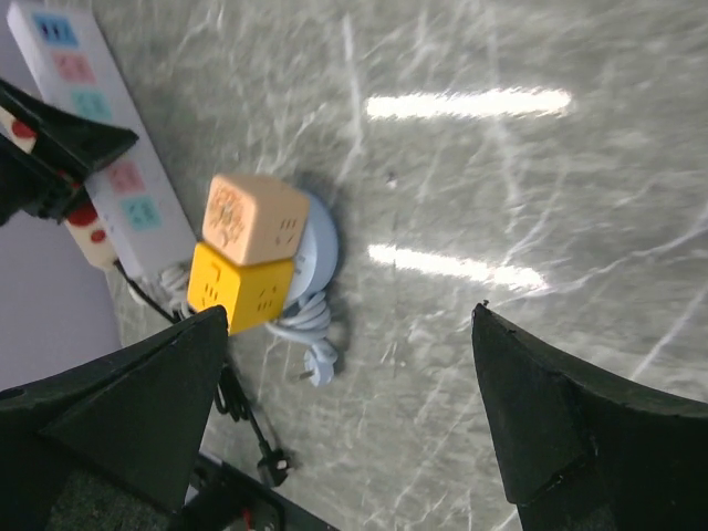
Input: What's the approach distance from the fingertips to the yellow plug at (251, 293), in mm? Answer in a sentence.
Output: In the gripper's forward direction, the gap from the tips to the yellow plug at (251, 293) measures 121mm.
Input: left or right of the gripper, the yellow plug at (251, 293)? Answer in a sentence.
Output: The lateral correction needed for the yellow plug at (251, 293) is to the left.
